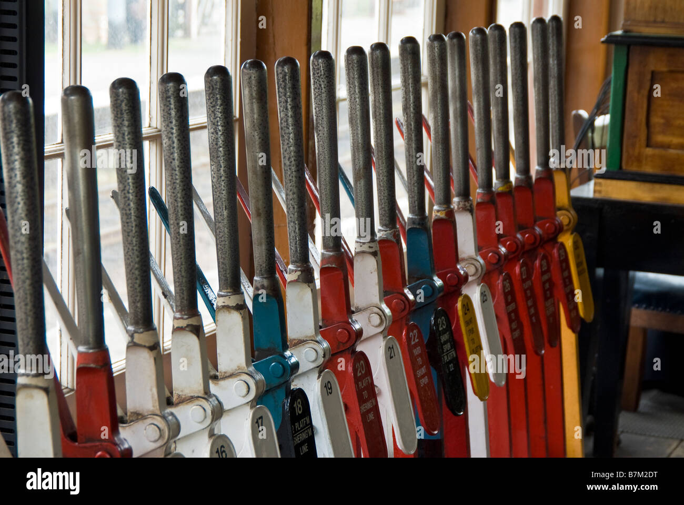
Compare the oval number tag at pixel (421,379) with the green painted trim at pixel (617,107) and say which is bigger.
the green painted trim

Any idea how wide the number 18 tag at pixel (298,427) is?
0.2 ft

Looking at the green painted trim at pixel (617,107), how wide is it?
0.1 ft

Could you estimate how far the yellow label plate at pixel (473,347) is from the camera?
8.0 ft

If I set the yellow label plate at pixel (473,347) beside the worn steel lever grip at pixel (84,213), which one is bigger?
the worn steel lever grip

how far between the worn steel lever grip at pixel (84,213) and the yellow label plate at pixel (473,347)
3.1 ft

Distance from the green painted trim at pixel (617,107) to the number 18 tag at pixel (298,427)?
4.4 ft

